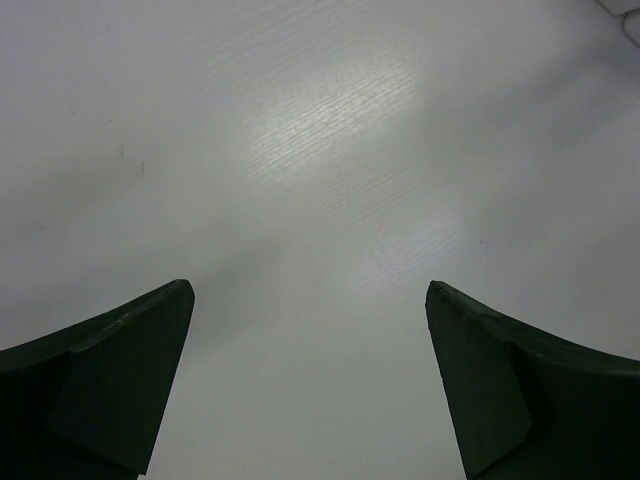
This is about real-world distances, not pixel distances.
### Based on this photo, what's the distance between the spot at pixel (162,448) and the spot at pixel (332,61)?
about 33.7 cm

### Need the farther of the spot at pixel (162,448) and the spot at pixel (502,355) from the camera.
the spot at pixel (162,448)

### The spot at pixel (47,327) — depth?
about 27.5 cm

